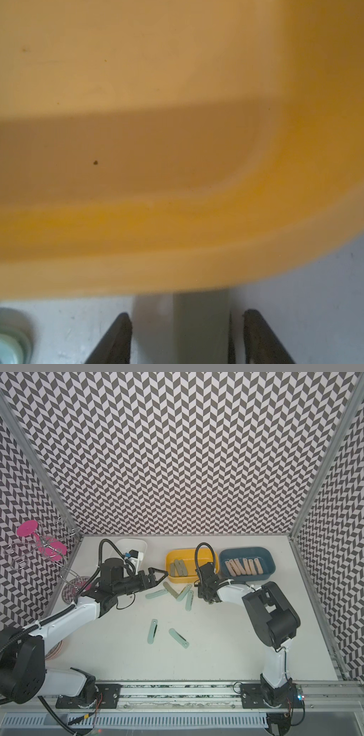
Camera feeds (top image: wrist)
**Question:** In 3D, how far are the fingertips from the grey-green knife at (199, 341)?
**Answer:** About 0.4 in

